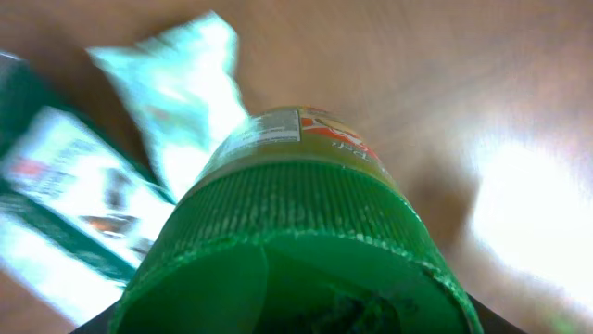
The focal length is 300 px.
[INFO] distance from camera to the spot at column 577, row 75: 27.7 cm
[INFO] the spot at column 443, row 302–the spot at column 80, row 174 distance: 26.2 cm
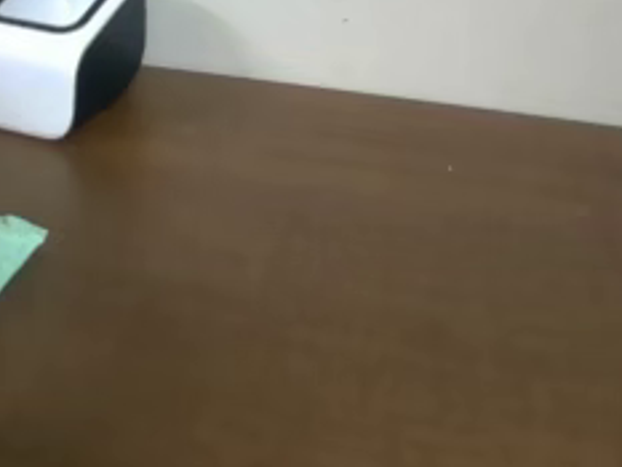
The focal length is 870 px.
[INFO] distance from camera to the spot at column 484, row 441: 35.0 cm
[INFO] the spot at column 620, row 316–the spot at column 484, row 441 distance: 12.0 cm
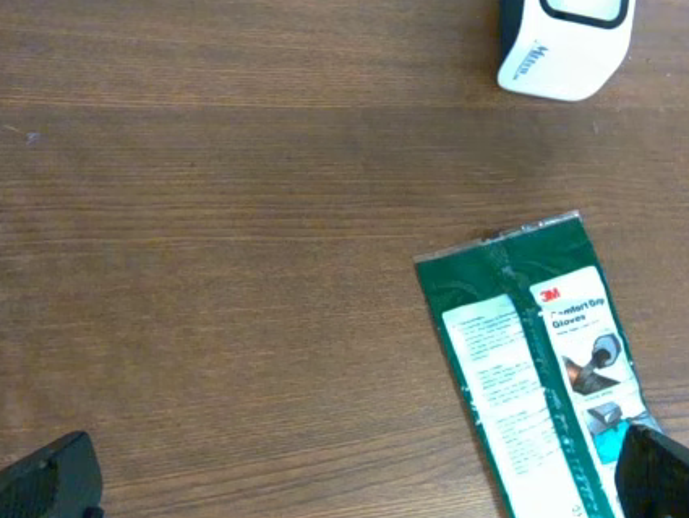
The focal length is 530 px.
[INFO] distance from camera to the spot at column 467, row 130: 42.0 cm
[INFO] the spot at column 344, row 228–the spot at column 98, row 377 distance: 18.6 cm
